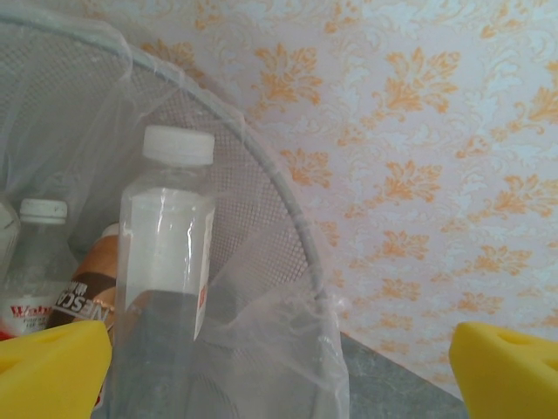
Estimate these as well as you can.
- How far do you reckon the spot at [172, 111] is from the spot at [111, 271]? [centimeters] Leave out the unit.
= 11.7
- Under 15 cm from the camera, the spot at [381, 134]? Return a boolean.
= False
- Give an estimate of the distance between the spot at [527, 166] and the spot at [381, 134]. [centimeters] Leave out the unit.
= 11.4
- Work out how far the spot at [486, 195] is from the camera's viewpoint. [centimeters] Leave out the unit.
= 29.5
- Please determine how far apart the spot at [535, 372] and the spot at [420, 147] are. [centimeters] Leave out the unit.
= 23.6
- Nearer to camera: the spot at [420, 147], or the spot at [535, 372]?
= spot at [535, 372]
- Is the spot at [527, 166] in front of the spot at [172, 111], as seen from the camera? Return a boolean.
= False
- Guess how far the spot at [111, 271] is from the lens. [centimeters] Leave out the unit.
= 23.5
